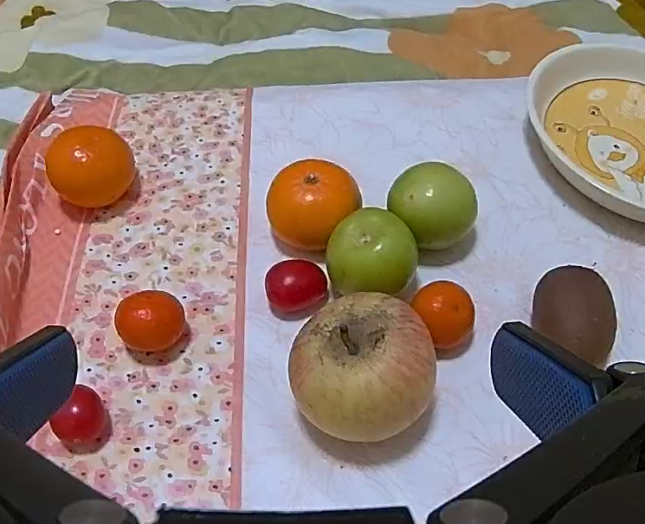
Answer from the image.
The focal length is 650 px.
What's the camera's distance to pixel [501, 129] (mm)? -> The depth is 480 mm.
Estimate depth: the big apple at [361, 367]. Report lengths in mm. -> It's about 292 mm away.
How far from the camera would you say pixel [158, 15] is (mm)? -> It's roughly 909 mm from the lens.
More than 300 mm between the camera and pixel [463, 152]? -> Yep
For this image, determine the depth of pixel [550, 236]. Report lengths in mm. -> It's roughly 414 mm from the lens.
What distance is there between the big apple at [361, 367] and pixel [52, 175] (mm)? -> About 253 mm, straight-line.
